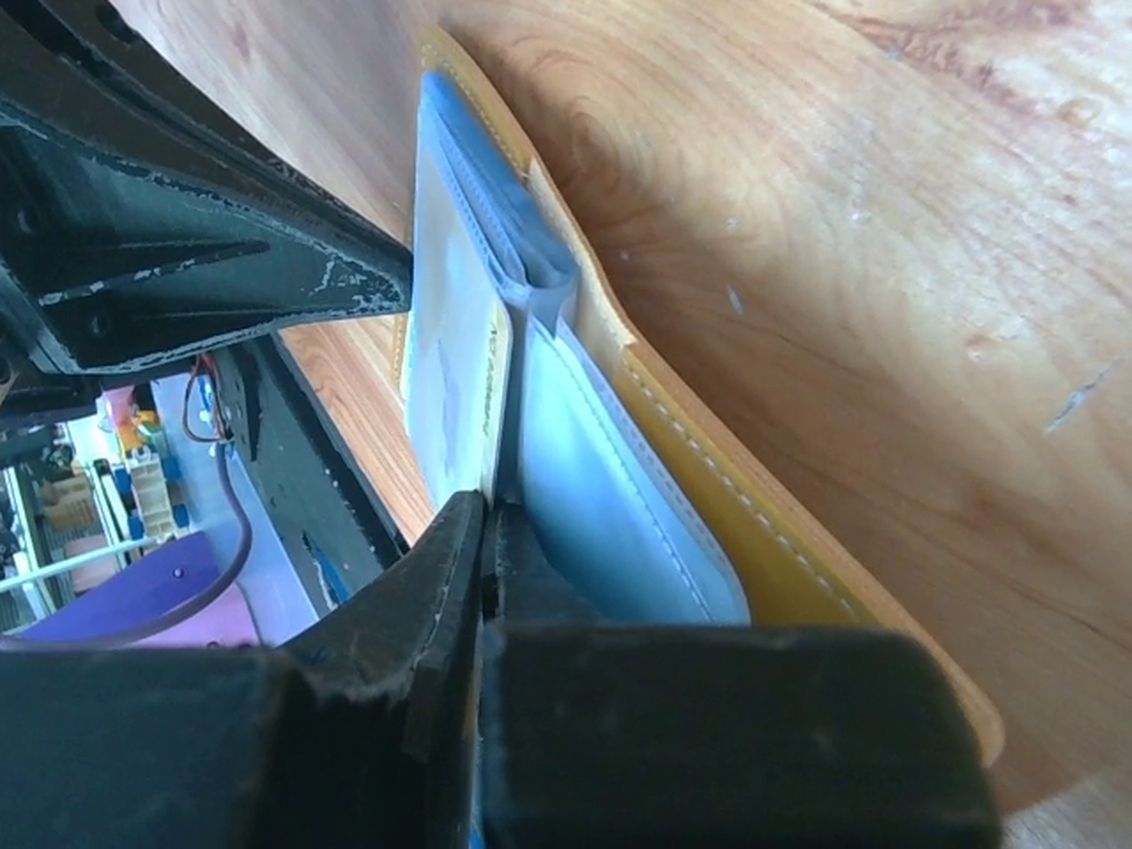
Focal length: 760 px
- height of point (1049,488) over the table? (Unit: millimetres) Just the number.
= 0
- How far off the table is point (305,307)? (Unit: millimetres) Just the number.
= 32
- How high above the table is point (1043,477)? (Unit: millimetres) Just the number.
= 0
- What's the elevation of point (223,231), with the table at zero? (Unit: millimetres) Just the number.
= 48
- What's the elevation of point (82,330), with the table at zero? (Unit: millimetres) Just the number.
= 79
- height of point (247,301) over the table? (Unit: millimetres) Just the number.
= 43
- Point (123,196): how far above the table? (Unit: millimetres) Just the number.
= 65
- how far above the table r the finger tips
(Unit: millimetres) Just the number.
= 23
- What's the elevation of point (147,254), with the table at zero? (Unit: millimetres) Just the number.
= 63
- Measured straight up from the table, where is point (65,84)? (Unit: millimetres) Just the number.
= 72
